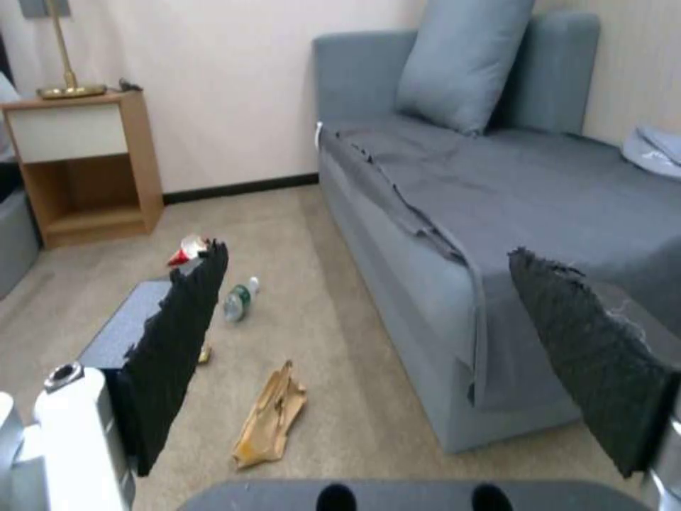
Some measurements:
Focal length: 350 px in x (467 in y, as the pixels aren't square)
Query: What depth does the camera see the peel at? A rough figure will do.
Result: 69 cm
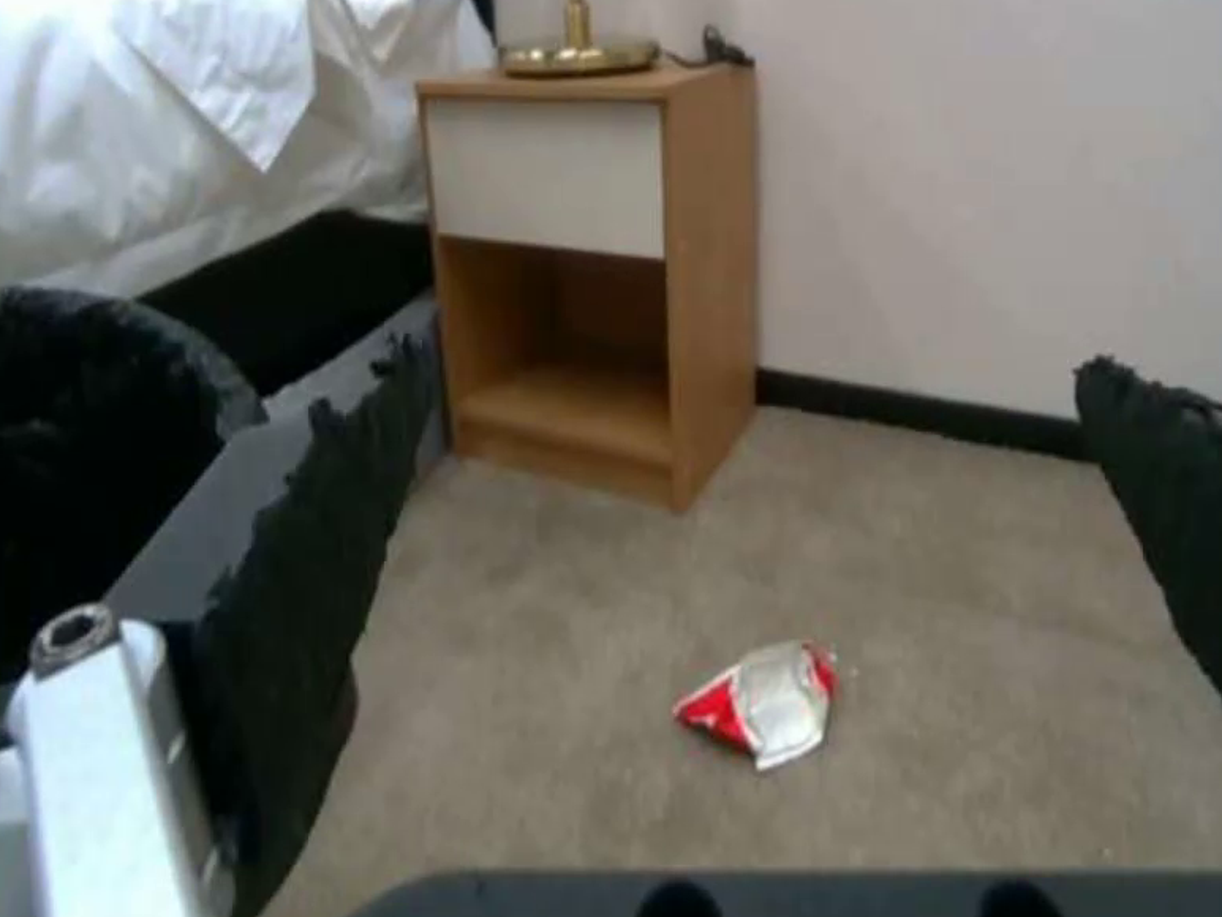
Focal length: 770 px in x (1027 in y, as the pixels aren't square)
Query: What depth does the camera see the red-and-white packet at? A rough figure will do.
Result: 75 cm
